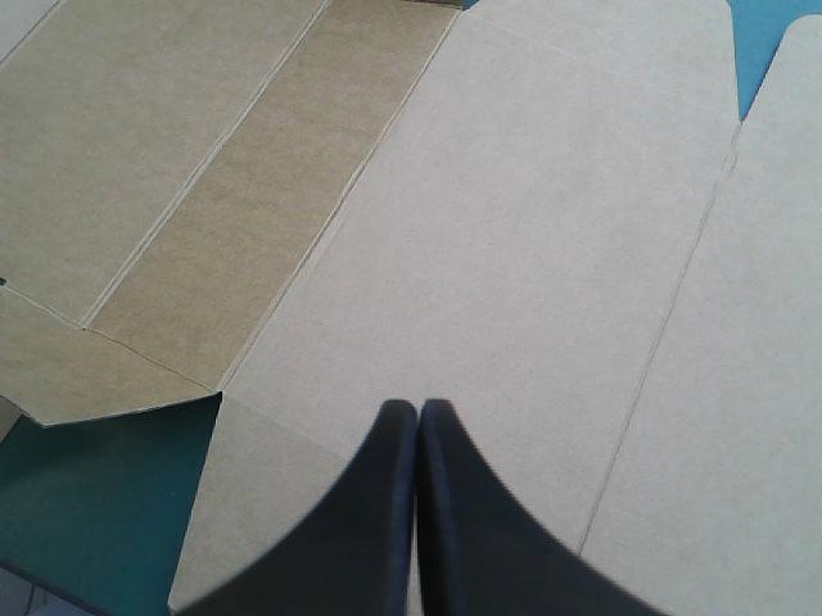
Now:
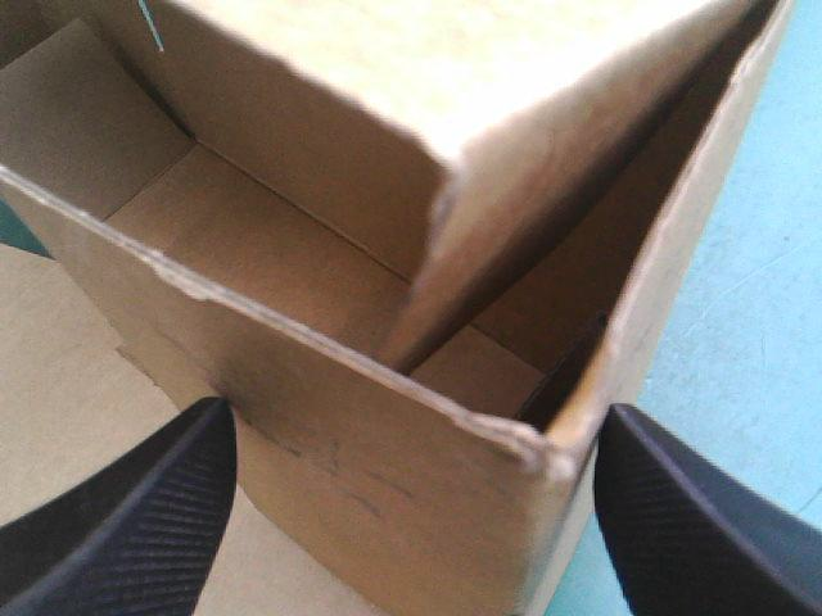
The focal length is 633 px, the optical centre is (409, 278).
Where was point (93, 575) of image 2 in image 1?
on the gripper
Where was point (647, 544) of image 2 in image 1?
on the gripper
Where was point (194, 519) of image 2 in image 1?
on the gripper
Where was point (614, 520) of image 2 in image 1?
on the gripper
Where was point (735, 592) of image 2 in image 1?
on the gripper
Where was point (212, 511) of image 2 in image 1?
on the gripper
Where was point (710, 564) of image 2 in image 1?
on the gripper
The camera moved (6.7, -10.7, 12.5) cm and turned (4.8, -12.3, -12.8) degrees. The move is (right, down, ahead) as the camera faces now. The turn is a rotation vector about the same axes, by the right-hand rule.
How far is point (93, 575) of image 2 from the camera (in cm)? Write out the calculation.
Match in image 1: it moves with the camera, so can't triangulate
Depth ≈ 7.1 cm
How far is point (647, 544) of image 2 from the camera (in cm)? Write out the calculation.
Match in image 1: it moves with the camera, so can't triangulate
Depth ≈ 9.9 cm
